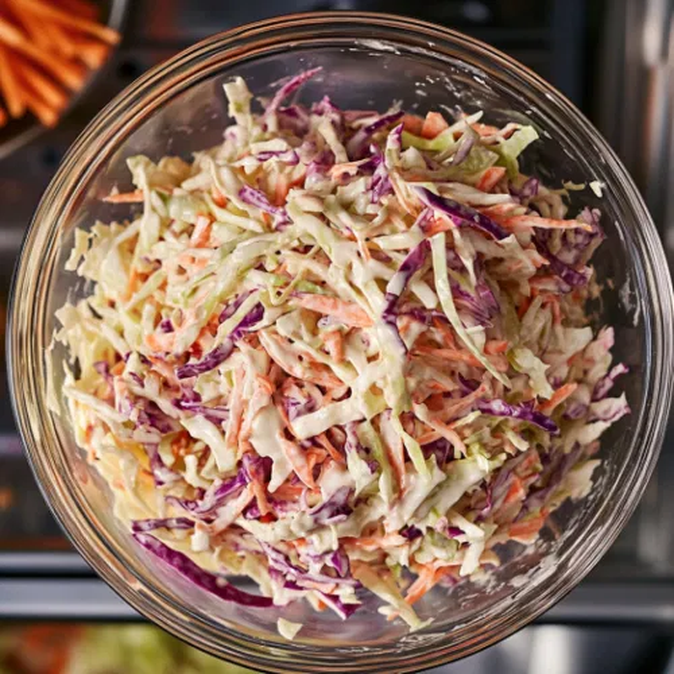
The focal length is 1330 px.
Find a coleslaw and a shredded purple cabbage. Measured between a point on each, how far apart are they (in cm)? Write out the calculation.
Coleslaw: pixel (337, 352), depth: about 41.7 cm
Shredded purple cabbage: pixel (200, 574), depth: about 47.6 cm
Offset across the image: about 9.4 cm
Depth offset = 47.6 - 41.7 = 5.9 cm
Straight-line distance = sqrt(offset across the image^2 + depth offset^2) = sqrt(9.4^2 + 5.9^2) = 11.1 cm
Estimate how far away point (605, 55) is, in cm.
60.8
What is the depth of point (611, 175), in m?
0.470
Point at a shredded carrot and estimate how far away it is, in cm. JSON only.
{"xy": [545, 223], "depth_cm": 43.2}
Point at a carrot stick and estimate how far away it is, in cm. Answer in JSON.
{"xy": [41, 84], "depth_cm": 59.9}
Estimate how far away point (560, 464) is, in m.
0.471
